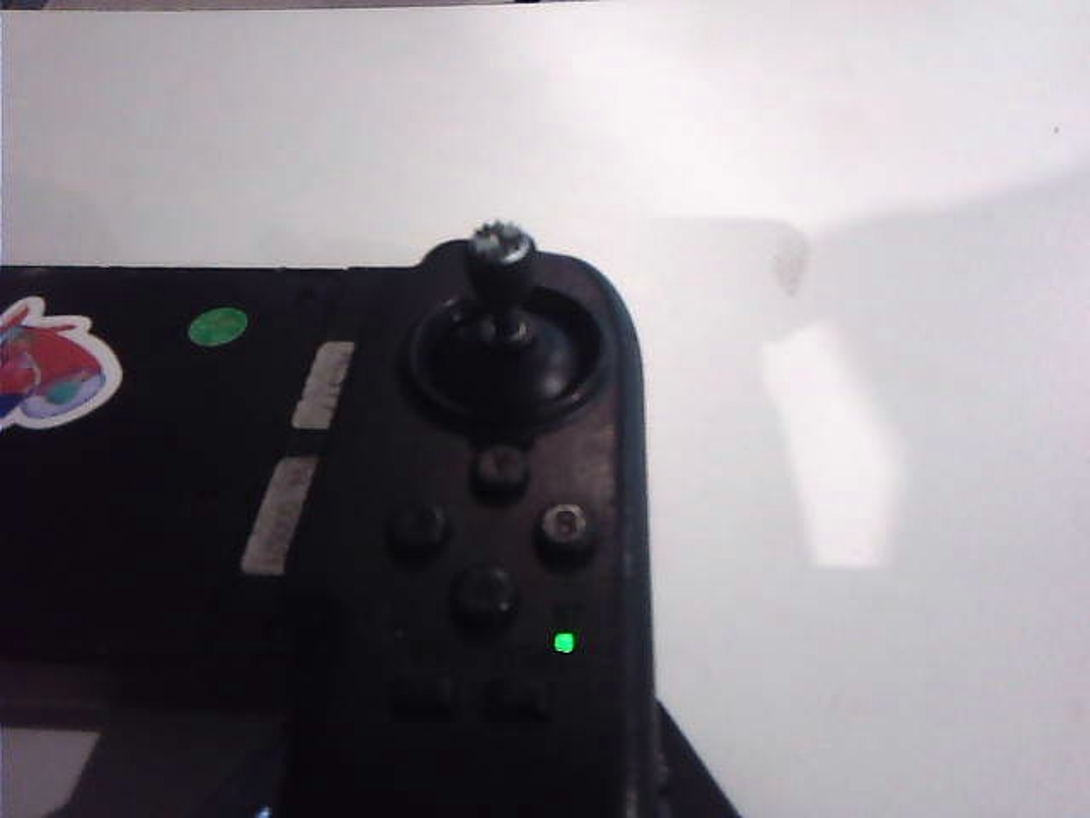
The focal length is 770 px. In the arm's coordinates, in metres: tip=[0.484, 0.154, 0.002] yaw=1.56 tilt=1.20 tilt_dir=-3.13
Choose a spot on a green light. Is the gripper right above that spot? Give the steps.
Green light: pixel (561, 643)
Where the gripper would land: (482, 708)
Error right in the picture ≈ 0.010 m
Error up in the picture ≈ 0.003 m
Picture right, in the arm's axes = (cos(yaw), sin(yaw)) = (cos(1.56), sin(1.56)) = (0.011, 1.000)
Picture up, in the arm's axes = (-sin(yaw), cos(yaw)) = (-1.000, 0.011)
Move = error right × picture right + error up × picture up = 0.010 × (0.011, 1.000) + 0.003 × (-1.000, 0.011) = (-0.003, 0.010) m
Goal = tip + move = (0.484, 0.154) + (-0.003, 0.010) = (0.481, 0.164) m
Length of the move = √((-0.003)² + 0.010²) = 0.010 m
Lined up (within 0.02 m)? 0.010 < 0.02, so yes
